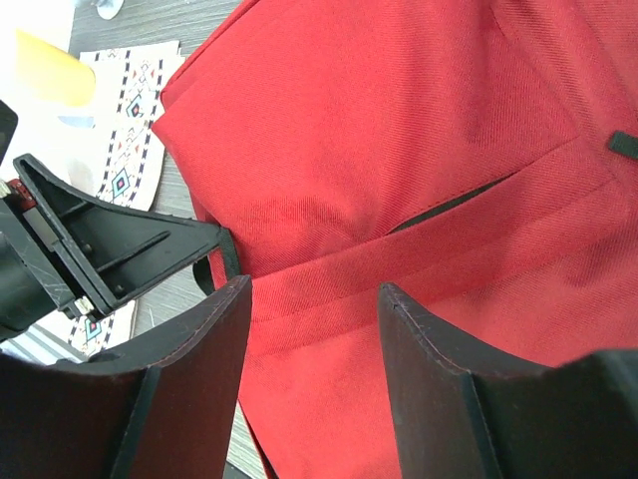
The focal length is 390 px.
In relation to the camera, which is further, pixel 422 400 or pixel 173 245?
pixel 173 245

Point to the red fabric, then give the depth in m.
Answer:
(399, 130), 0.192 m

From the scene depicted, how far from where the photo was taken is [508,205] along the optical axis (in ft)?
0.564

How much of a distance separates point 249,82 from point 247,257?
0.108 metres

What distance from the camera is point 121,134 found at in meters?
0.507

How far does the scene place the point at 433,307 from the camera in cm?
21.0

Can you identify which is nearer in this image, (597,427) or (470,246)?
(597,427)

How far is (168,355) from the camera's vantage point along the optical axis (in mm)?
75

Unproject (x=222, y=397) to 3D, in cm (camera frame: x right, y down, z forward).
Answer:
(-2.7, 4.4, 10.8)

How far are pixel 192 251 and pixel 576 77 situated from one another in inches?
9.10

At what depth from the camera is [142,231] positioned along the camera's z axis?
0.786ft

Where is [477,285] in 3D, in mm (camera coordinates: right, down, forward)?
(78, 23, 193)

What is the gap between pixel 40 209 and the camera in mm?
220

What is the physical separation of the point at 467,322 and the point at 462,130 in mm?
98

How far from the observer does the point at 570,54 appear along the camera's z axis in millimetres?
191

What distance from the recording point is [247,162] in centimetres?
23.5

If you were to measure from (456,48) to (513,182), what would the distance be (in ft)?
0.227

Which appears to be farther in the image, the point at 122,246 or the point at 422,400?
the point at 122,246
